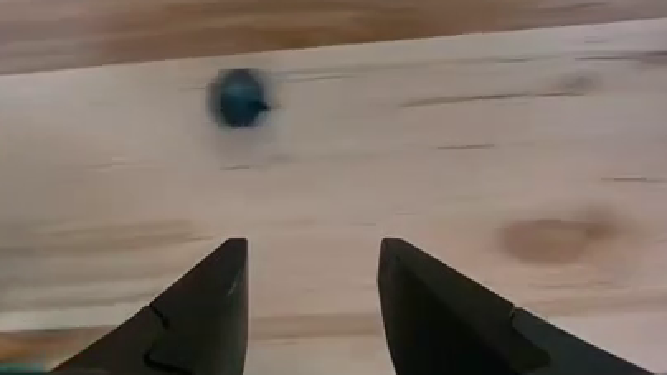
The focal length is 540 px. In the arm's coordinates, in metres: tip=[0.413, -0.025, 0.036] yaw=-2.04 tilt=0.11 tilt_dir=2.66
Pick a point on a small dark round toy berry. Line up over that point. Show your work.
Small dark round toy berry: at (240, 104)
Going straight down, the gripper lands at: (310, 165)
Offset right in the image ~ -0.019 m
Offset up in the image ~ 0.020 m
Image right, in the arm's axes = (cos(yaw), sin(yaw)) = (cos(-2.04), sin(-2.04)) = (-0.452, -0.892)
Image up, in the arm's axes = (-sin(yaw), cos(yaw)) = (0.892, -0.452)
Move = offset right * image right + offset up * image up = -0.019 * (-0.452, -0.892) + 0.020 * (0.892, -0.452) = (0.026, 0.008) m
New position = tip + move = (0.413, -0.025) + (0.026, 0.008) = (0.439, -0.017) m
Distance to move = sqrt(0.026**2 + 0.008**2) = 0.027 m
Lined up before the move (within 0.02 m)? 0.027 >= 0.02, so no
